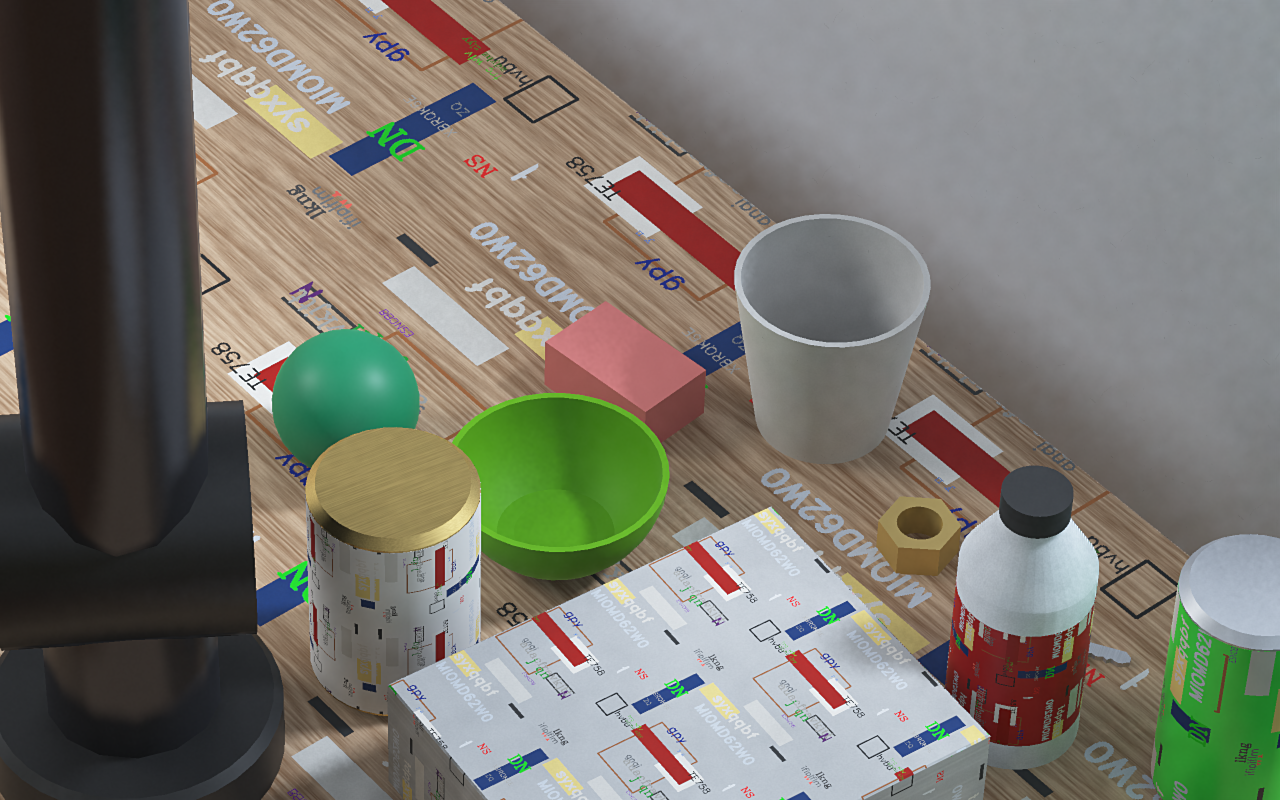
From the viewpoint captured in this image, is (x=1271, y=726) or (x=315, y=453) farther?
(x=315, y=453)

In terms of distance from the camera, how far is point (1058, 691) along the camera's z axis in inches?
80.52

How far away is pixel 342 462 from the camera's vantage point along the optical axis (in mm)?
2041

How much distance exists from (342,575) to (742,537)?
0.585ft

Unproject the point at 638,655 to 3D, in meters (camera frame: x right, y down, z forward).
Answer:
(-0.001, 0.108, 2.031)

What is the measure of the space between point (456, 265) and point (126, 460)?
0.438m

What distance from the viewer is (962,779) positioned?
6.604ft

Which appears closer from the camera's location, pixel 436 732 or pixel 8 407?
pixel 436 732

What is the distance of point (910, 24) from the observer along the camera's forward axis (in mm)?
2375

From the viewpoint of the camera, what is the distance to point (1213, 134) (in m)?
2.221

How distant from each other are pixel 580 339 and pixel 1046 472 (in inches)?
11.67

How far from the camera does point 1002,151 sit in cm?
236.1

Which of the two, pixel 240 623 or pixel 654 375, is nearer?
pixel 240 623

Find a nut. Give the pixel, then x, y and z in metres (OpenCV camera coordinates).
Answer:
(921, 522), at (0.127, 0.055, 2.169)

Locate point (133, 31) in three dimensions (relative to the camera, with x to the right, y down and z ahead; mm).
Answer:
(-177, -129, 1690)

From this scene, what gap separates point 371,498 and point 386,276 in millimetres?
280

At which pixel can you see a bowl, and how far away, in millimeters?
[564,483], 2182 millimeters

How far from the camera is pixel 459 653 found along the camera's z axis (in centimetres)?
202.9

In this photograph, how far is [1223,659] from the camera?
77.79 inches
